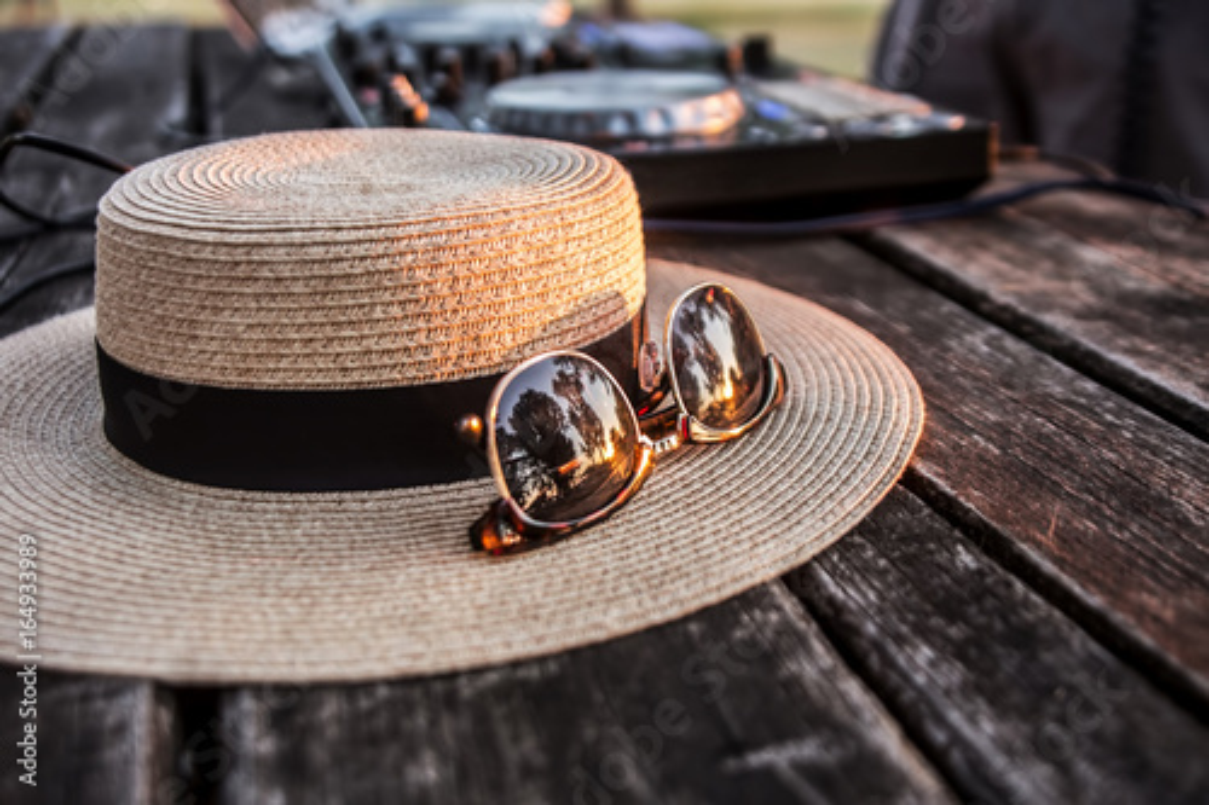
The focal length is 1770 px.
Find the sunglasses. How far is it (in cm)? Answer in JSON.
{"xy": [600, 429], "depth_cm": 56.6}
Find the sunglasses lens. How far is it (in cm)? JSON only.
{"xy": [564, 438], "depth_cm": 55.8}
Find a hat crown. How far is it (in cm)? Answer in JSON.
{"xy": [363, 257], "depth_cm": 55.5}
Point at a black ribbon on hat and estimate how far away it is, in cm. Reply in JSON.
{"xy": [315, 429], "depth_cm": 56.7}
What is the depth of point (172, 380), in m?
0.572
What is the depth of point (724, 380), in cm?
61.4
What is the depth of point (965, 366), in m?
0.703
